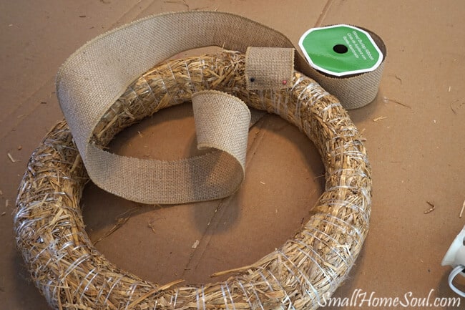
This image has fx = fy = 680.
The spool of burlap ribbon at (157, 46) has a depth from the camera of 75.3 cm.
The camera's distance to the ribbon spool at (345, 61) comes out to 74.2 cm.
A ruler laid along the spool of burlap ribbon at (157, 46) would read about 33.2 cm.
The estimated width of the ribbon spool at (345, 61) is 10.1 cm.
